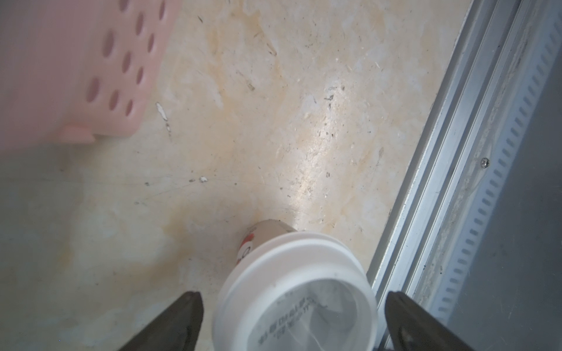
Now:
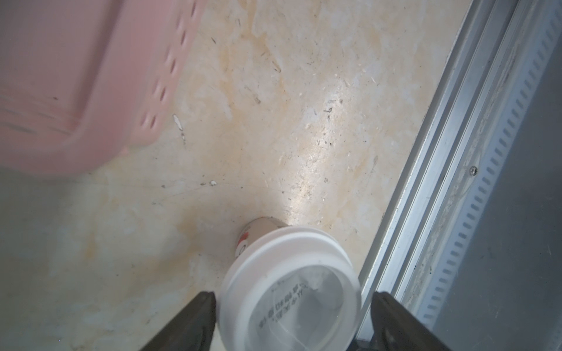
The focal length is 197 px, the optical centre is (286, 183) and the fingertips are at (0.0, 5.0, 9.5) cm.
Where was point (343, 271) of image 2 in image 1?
[358, 286]
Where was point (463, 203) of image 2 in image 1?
[474, 198]
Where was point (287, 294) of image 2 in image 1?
[293, 308]
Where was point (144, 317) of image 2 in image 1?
[129, 330]
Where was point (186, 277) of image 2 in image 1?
[176, 284]
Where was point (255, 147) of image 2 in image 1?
[249, 139]
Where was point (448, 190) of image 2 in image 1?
[459, 184]
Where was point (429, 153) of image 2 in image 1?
[437, 144]
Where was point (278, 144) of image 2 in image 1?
[275, 135]
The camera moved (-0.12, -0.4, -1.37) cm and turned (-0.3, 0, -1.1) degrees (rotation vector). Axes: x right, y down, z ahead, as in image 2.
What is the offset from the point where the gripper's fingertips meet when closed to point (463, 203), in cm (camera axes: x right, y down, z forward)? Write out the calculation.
In image 1: (474, 198)
Lens distortion: small
With the camera's turn undone = (474, 198) rotated by (0.3, 0, 1.1) degrees = (474, 201)
Disparity in x = 474 - 463 = 11 px
Pixels from centre = 474 - 286 = 188 px
Depth = (focal length · move right - pixels from centre · move ahead) / disparity = (197 · (-0.12) - 188 · (-1.37)) / 11 = (-23.64 - (-257.56)) / 11 = 233.92 / 11 = 21.3 cm
Right of the camera ≈ 19.1 cm
Down from the camera ≈ 2.0 cm
From the fingertips = (right, down, depth) - fingertips = (19.1, 2.0, 21.3) - (0.0, 5.0, 9.5) = (19.1, -3.0, 11.8) cm
If I closed now, would that point be between the fingertips? no
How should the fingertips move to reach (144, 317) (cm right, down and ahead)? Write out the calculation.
In image 1: (129, 330)
Lens distortion: small
With the camera's turn undone = (129, 330) rotated by (0.3, 0, 1.1) degrees = (127, 325)
Disparity in x = 127 - 144 = -17 px
Pixels from centre = 127 - 286 = -159 px
Depth = (focal length · move right - pixels from centre · move ahead) / disparity = (197 · (-0.12) - (-159) · (-1.37)) / (-17) = (-23.64 - 217.83) / (-17) = -241.47 / (-17) = 14.2 cm
Right of the camera ≈ -10.3 cm
Down from the camera ≈ 9.1 cm
From the fingertips = (right, down, depth) - fingertips = (-10.3, 9.1, 14.2) - (0.0, 5.0, 9.5) = (-10.3, 4.1, 4.7) cm
If I closed now, would that point be between the fingertips? no
